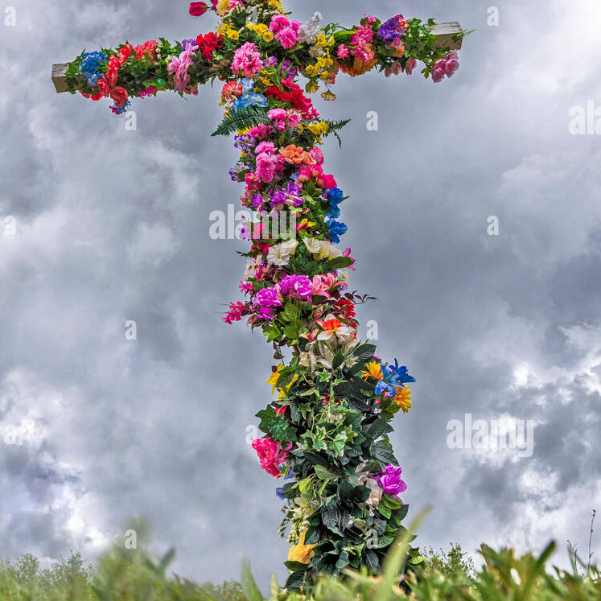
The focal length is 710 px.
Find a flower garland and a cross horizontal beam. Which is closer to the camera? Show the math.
Flower garland: pixel (296, 237), depth ≈ 179.6 cm
Cross horizontal beam: pixel (440, 32), depth ≈ 212.5 cm
Compare the depths: 179.6 < 212.5
Answer: flower garland
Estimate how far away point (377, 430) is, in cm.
163.0
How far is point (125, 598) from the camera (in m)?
0.69
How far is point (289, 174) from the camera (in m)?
1.88
